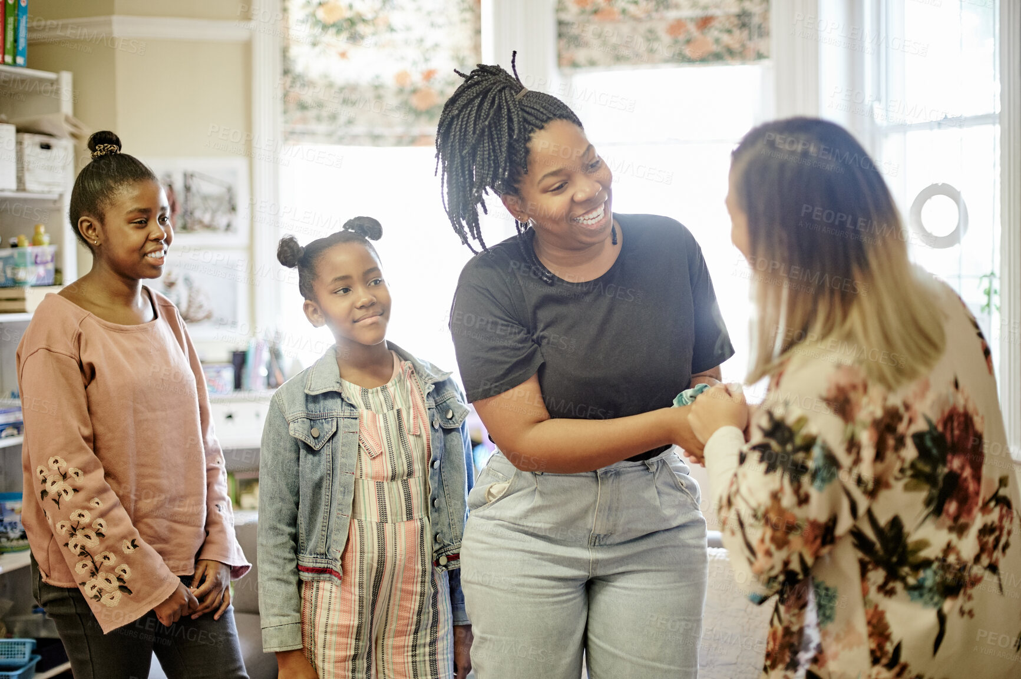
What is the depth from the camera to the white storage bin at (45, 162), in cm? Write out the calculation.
Edges: (45, 135), (45, 193)
Actual span across the line of sight ≈ 20.1 cm
Span in pixels = 193 - 135 = 58 px
Focal length ≈ 810 px
Distance from the camera = focal length * actual span / span in pixels = 810 * 20.1 / 58 = 280.7 cm
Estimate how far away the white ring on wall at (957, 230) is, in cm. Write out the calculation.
Edges: (938, 183), (938, 248)
Actual span across the line of sight ≈ 18.7 cm
Span in pixels = 248 - 183 = 65 px
Distance from the camera = focal length * actual span / span in pixels = 810 * 18.7 / 65 = 233.0 cm
